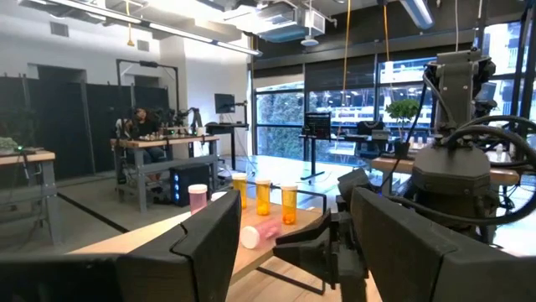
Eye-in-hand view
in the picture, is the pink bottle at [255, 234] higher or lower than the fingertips Lower
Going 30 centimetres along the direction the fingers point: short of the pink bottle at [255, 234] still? No
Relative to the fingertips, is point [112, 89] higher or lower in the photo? Higher
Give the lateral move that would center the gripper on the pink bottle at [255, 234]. Left by 3.1 centimetres
